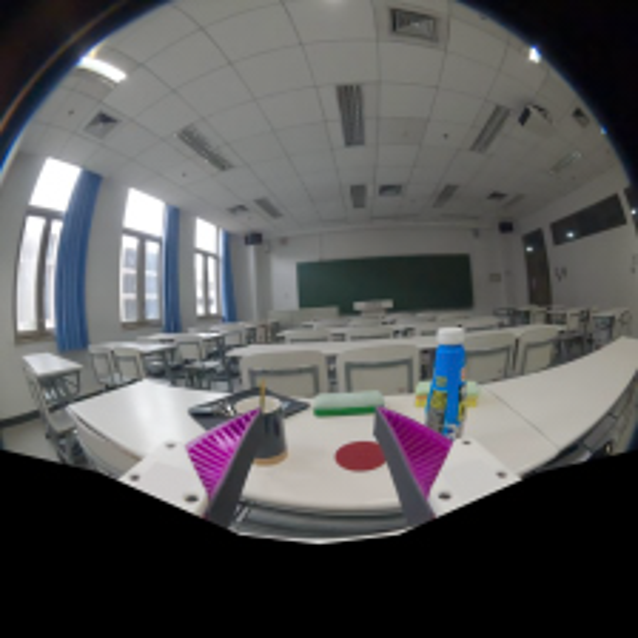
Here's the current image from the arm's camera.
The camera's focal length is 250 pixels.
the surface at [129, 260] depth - 116.2 inches
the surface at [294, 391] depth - 48.9 inches
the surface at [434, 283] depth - 208.1 inches
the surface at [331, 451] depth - 15.4 inches
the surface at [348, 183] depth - 139.2 inches
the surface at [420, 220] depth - 207.5 inches
